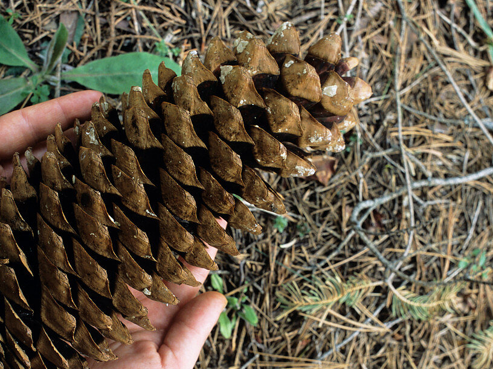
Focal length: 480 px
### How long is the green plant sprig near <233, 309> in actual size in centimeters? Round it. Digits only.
5

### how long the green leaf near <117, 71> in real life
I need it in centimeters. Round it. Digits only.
9

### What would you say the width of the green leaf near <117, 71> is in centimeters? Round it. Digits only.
3

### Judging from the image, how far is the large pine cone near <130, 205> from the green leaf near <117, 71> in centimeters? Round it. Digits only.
16

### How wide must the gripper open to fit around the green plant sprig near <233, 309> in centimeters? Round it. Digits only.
3

